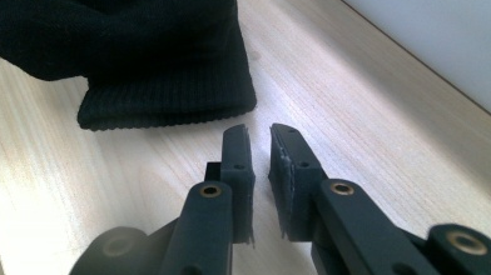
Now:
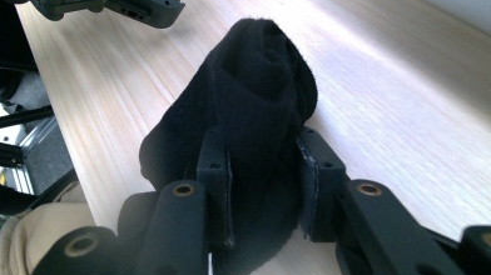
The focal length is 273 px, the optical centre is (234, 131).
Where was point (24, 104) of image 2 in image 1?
out of view
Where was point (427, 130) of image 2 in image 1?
[359, 121]
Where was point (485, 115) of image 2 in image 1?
[402, 113]
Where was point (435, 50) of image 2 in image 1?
[368, 57]
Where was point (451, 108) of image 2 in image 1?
[378, 104]
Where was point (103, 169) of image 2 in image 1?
[7, 134]
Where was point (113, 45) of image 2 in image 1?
hidden
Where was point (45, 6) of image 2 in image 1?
moved
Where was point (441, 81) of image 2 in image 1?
[372, 82]
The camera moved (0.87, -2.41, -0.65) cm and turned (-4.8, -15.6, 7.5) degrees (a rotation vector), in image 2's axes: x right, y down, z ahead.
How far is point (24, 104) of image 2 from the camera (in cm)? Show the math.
Same point in image 1: out of view, so can't triangulate
Depth ~ 133.7 cm
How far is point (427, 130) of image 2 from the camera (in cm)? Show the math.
Same point in image 1: (359, 121)
Lens distortion: small
Corrected for the turn = (359, 121) rotated by (4.8, 15.6, -7.5) degrees = (462, 69)
Disparity in y = 69 - 130 = -61 px
Pixels from centre = 69 - 131 = -62 px
Depth = (focal length * move down - pixels from centre * move ahead) / disparity = (273 * (-2.41) - (-62) * (-0.65)) / (-61) = (-657.93 - 40.3) / (-61) = -698.23 / (-61) = 11.4 cm
